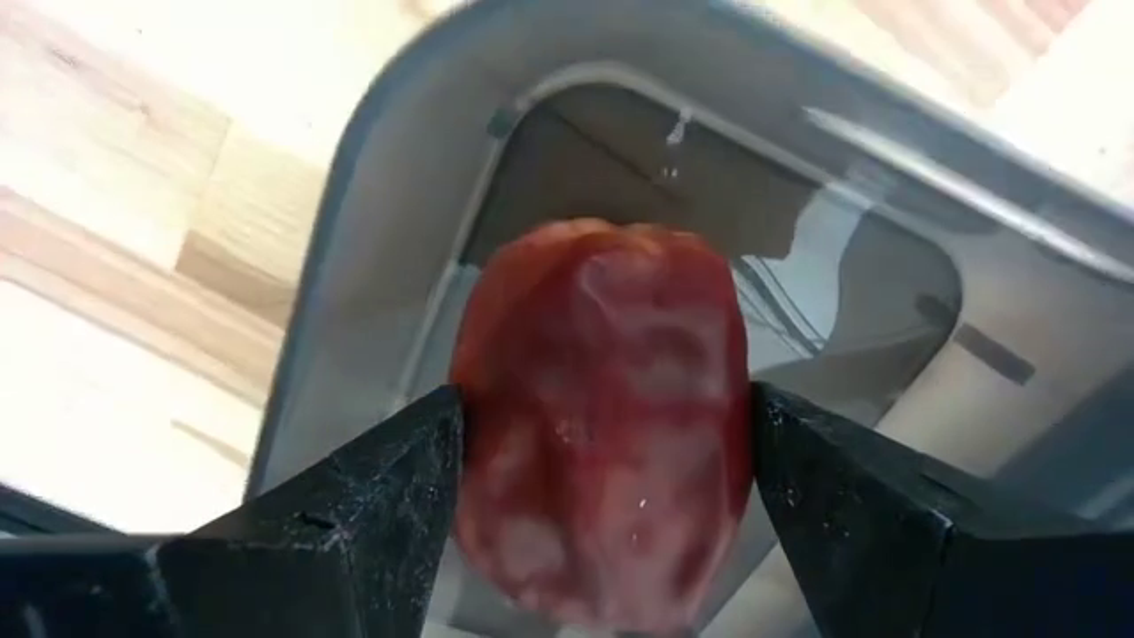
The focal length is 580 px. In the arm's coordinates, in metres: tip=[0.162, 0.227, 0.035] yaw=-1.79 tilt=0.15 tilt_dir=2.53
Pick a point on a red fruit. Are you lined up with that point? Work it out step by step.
Red fruit: pixel (603, 426)
Going straight down, the gripper lands at: (618, 413)
Error right in the image ≈ -0.004 m
Error up in the image ≈ 0.008 m, after correcting for the viewing angle (in raw pixels, the point is below the landing spot)
Image right, in the arm's axes = (cos(yaw), sin(yaw)) = (cos(-1.79), sin(-1.79)) = (-0.217, -0.976)
Image up, in the arm's axes = (-sin(yaw), cos(yaw)) = (0.976, -0.217)
Move = error right · image right + error up · image up = -0.004 · (-0.217, -0.976) + 0.008 · (0.976, -0.217) = (0.009, 0.002) m
Goal = tip + move = (0.162, 0.227) + (0.009, 0.002) = (0.171, 0.229) m
Length of the move = √(0.009² + 0.002²) = 0.009 m
Lined up (within 0.02 m)? 0.009 < 0.02, so yes
